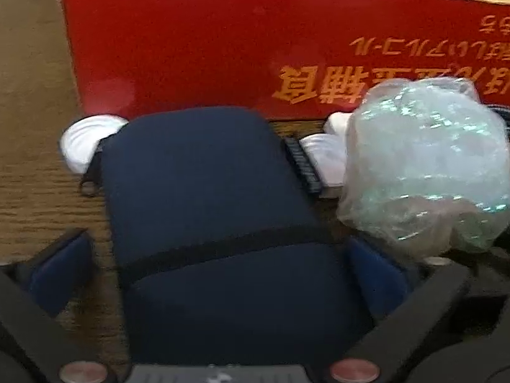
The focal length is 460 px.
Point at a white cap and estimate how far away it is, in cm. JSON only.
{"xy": [77, 143], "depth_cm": 18.6}
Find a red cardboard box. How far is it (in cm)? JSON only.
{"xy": [291, 54], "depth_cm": 18.8}
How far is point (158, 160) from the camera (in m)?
0.161
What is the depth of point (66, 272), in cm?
12.3
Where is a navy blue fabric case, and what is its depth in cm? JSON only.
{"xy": [229, 267], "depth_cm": 12.7}
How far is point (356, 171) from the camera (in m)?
0.149
